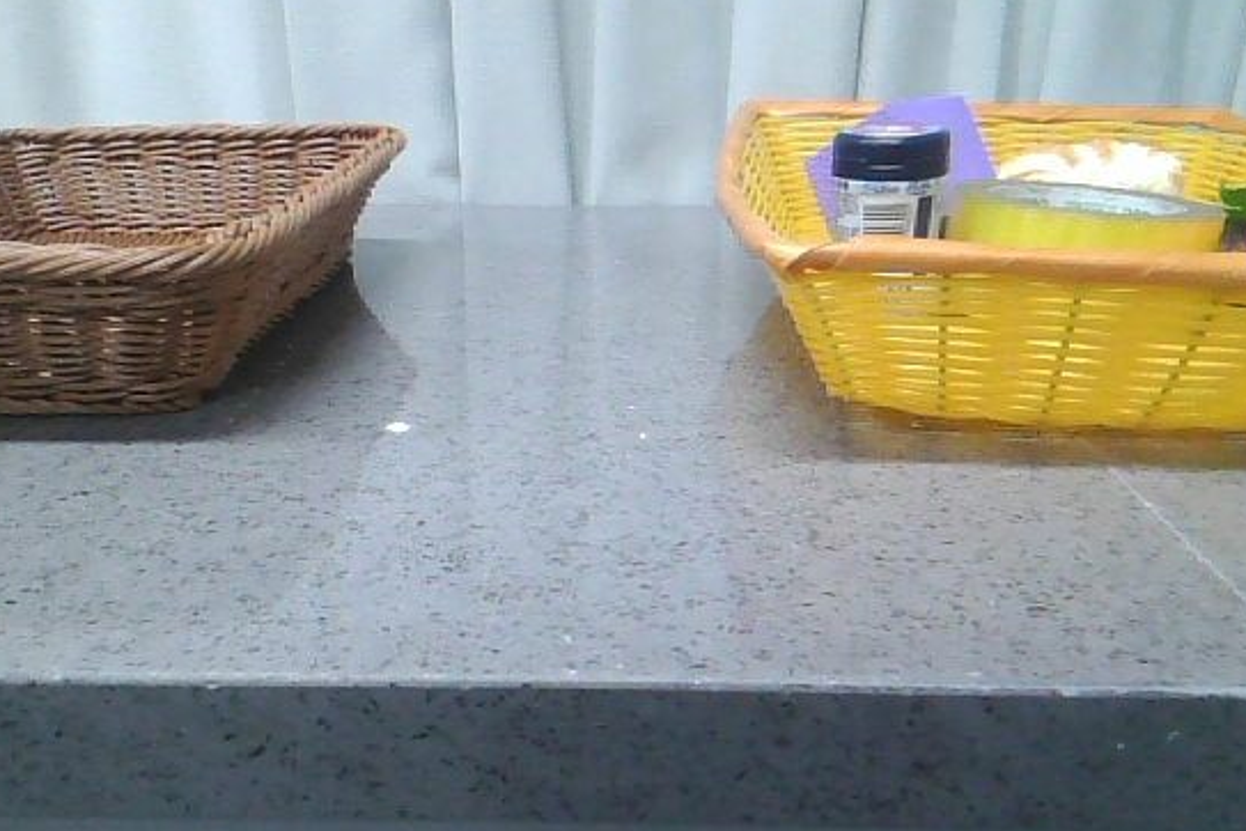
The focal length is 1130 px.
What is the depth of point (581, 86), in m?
0.839
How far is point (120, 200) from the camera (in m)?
0.662
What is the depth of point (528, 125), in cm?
81.1
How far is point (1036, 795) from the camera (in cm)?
25.9
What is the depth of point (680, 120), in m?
0.827
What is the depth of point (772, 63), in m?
0.793
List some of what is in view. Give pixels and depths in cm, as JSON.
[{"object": "white curtain", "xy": [489, 90], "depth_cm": 80.0}, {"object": "brown wicker basket", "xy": [251, 212], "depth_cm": 65.8}]
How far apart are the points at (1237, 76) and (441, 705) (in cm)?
82.3
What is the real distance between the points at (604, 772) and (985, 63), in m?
0.735
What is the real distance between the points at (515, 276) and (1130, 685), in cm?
67.0
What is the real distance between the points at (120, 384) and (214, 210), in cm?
30.3
